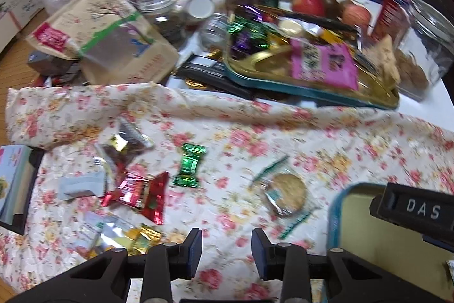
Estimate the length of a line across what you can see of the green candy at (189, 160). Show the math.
Real span ~ 5.6 cm
Edge pixels: (185, 187), (193, 144)
Apparent span = sqrt((193 - 185)**2 + (187 - 144)**2) = 44 px
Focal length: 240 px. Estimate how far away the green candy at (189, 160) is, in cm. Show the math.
Distance from the camera = focal length * real span / apparent span = 240 * 5.6 / 44 = 30.5 cm
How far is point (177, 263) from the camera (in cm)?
9.5
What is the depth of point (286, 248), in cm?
9.9
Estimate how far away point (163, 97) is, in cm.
30.7
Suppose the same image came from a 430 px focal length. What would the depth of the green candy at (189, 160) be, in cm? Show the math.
Distance from the camera = focal length * real span / apparent span = 430 * 5.6 / 44 = 54.7 cm
